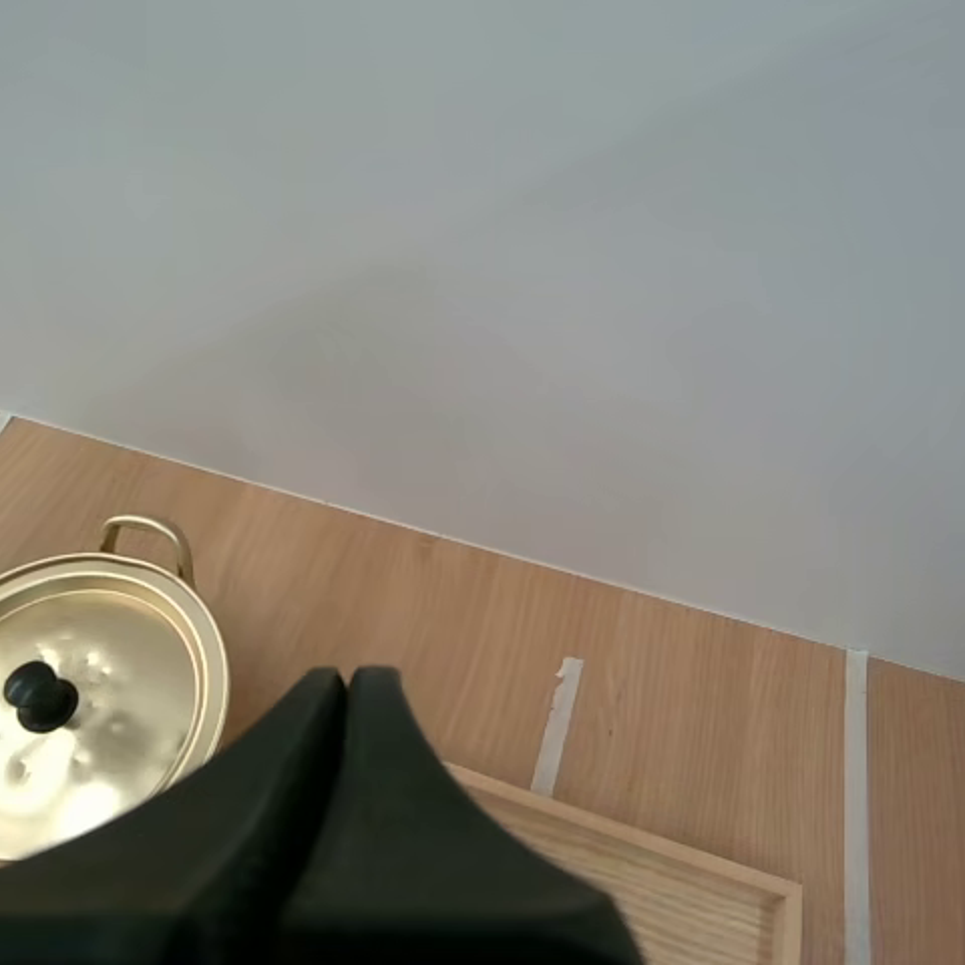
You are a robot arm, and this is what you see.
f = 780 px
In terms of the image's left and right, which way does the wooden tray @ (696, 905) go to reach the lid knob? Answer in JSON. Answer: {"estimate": "left"}
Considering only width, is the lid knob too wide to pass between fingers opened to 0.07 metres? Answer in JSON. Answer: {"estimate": false}
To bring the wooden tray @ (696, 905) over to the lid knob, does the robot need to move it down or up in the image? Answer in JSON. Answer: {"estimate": "up"}
